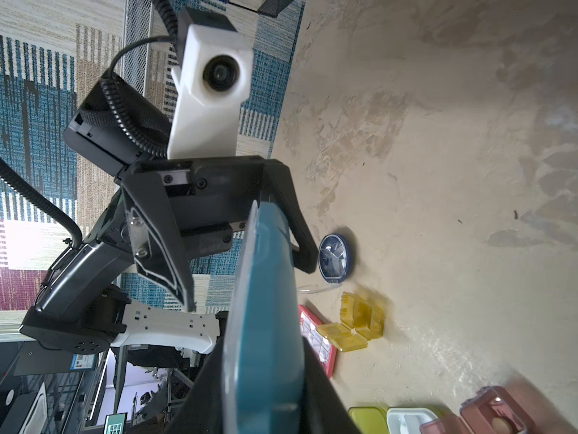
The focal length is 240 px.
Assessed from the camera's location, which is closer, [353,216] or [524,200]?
[524,200]

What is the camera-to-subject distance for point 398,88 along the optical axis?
33.6 cm

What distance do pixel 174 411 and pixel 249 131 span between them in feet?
11.619

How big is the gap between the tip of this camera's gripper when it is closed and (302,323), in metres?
0.386

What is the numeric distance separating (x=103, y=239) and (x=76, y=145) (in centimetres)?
9.6

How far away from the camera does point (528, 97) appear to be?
0.221 meters

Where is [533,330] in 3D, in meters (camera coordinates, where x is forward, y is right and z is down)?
(0.204, 0.180, 0.079)

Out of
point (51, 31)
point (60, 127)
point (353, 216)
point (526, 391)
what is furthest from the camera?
point (60, 127)

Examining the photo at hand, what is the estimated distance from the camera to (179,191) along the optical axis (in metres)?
0.163

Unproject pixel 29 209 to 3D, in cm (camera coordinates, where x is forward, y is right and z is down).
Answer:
(55.9, -67.6, -1.7)

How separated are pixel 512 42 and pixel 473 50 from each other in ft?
0.104

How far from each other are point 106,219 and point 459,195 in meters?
0.366

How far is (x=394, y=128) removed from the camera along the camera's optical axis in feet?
1.094

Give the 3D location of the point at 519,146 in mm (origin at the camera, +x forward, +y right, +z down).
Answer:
(223, 188, -54)

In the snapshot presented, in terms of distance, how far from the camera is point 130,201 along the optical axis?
13.6 cm

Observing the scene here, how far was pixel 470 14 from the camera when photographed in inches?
10.50

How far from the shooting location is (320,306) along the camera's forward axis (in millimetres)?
437

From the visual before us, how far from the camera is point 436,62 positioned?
292 mm

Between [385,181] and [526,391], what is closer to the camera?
[526,391]

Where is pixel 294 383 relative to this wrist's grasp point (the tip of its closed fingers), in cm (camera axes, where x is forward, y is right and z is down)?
(-3.2, 1.1, -1.0)

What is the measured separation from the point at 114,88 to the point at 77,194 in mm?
610

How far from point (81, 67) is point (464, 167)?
0.751 m

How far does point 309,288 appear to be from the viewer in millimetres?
469

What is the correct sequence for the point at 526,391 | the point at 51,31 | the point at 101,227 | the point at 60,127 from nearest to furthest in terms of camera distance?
the point at 526,391 < the point at 101,227 < the point at 51,31 < the point at 60,127

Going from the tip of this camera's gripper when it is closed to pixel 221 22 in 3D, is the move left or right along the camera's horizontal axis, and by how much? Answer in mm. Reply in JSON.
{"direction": "left", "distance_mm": 28}

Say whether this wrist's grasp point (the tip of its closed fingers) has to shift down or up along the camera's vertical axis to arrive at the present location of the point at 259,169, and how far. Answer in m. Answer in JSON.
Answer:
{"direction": "up", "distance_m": 0.084}

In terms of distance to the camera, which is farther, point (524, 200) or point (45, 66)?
point (45, 66)
